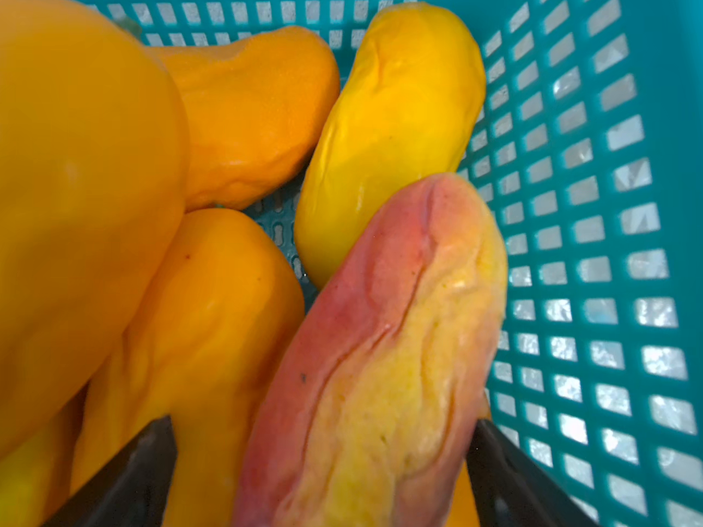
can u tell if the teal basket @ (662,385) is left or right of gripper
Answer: Right, as far as I can tell.
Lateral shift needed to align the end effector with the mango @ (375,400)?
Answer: Should be 10 mm right.
